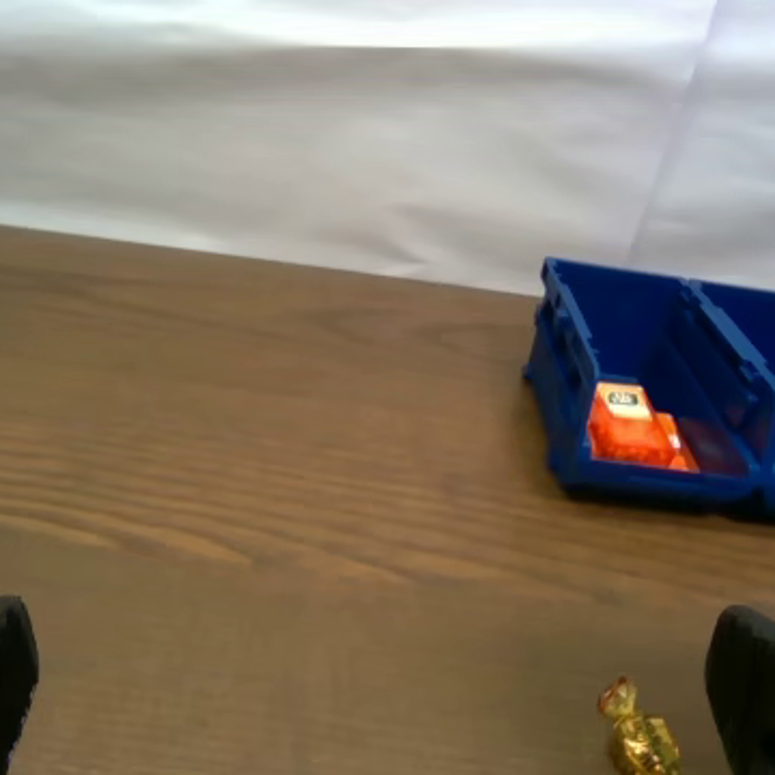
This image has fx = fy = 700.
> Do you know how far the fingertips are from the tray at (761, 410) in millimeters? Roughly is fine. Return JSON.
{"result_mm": 334}
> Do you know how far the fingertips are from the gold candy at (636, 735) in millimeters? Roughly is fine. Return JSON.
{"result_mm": 215}
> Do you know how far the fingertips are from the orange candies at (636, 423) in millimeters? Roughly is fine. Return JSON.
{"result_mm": 337}
